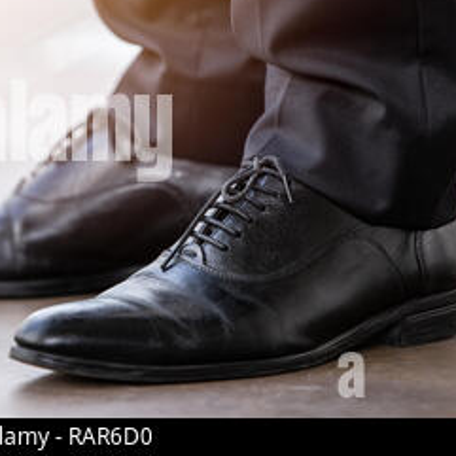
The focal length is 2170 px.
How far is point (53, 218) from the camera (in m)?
1.564
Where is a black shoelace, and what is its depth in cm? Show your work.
Pixel: (229, 207)
Endpoints: (161, 267), (279, 163)
Span in pixels = √((279 − 161)² + (267 − 163)²) = 157 px
Physical span ≈ 9.7 cm
Depth = focal length × physical span / span in pixels = 2170 × 9.7 / 157 = 134.1 cm
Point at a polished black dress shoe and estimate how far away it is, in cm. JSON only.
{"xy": [262, 294], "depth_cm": 130.6}
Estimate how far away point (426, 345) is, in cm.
136.4
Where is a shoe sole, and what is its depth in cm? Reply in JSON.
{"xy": [373, 330], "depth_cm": 134.2}
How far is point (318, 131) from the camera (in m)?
1.333
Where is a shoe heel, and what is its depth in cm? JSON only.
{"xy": [434, 320], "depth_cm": 136.3}
